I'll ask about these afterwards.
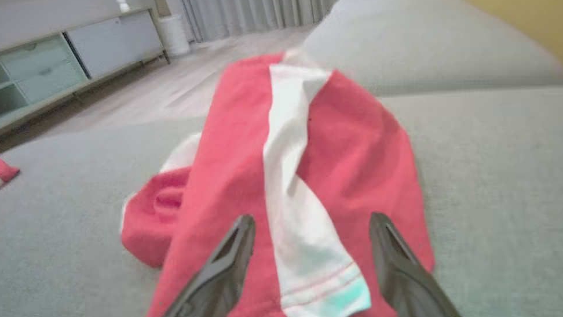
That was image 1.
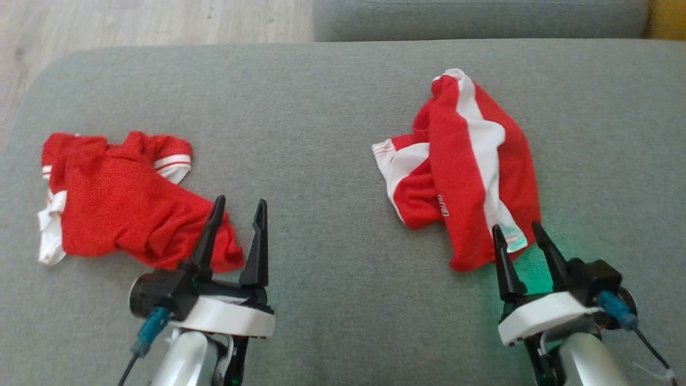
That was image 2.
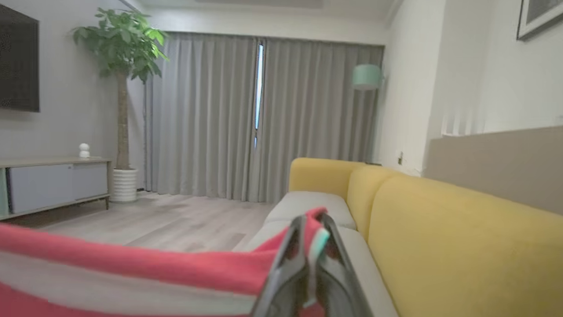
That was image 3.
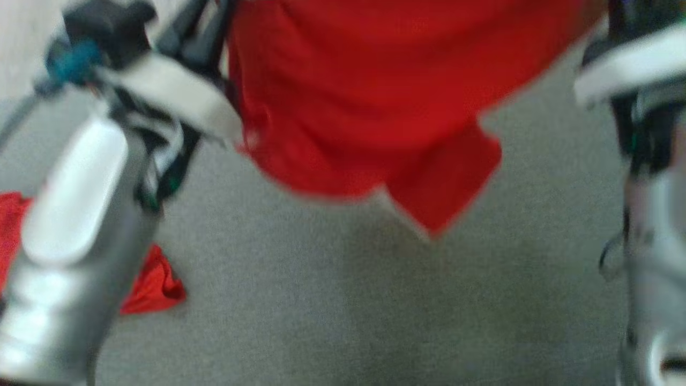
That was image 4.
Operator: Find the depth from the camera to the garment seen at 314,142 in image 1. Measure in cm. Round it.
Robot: It's about 16 cm away.
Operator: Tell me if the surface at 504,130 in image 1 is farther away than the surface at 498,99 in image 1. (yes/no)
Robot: No.
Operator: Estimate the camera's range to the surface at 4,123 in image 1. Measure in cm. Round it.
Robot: It's 174 cm away.
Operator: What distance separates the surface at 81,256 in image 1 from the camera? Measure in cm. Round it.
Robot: That's 20 cm.
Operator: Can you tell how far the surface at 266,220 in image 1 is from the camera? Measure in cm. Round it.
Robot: It's 13 cm away.
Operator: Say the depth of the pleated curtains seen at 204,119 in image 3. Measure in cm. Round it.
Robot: 387 cm from the camera.
